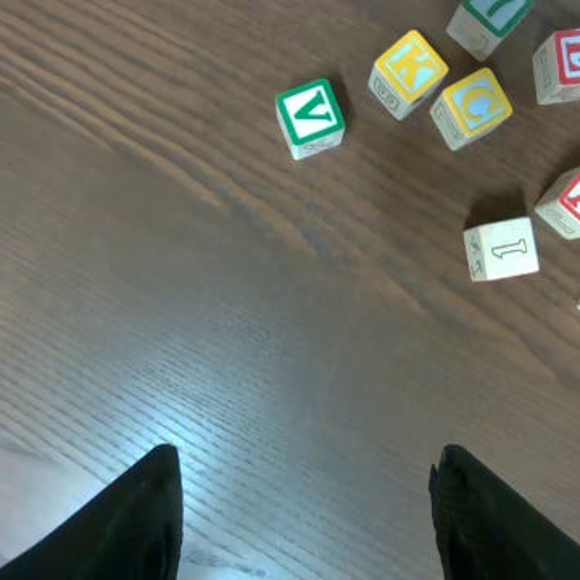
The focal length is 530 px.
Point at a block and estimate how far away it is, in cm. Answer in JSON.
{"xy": [408, 71], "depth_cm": 28.2}
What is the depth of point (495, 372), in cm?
31.2
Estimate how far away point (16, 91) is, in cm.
31.1
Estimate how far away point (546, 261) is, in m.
0.31
